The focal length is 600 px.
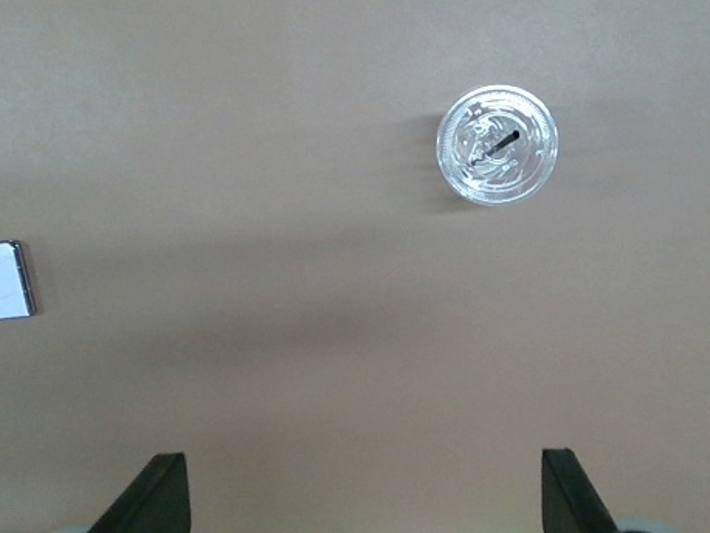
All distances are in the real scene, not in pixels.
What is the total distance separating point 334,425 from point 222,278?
21.0 centimetres

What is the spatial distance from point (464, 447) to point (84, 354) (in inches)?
17.62

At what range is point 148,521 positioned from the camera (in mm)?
131

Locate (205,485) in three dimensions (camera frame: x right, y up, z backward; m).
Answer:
(-0.176, -0.260, -0.738)

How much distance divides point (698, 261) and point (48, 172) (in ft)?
2.31

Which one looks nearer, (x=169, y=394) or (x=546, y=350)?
(x=546, y=350)

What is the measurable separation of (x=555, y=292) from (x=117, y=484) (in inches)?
22.21

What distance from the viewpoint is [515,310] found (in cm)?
64.3

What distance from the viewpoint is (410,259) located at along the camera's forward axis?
2.113 feet

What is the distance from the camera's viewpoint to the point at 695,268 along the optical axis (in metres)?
0.61

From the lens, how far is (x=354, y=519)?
28.57 inches

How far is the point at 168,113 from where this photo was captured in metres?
0.64

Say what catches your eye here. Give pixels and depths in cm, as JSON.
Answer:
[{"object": "straw", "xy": [496, 146], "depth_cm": 46.7}]

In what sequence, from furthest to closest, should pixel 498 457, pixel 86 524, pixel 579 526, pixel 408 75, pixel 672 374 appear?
pixel 86 524, pixel 498 457, pixel 672 374, pixel 408 75, pixel 579 526

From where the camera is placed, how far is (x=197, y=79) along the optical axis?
0.63 metres

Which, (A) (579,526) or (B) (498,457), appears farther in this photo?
(B) (498,457)

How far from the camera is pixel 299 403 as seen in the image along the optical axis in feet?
2.29

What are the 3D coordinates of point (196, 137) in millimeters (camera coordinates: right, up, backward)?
(-166, 136, -641)
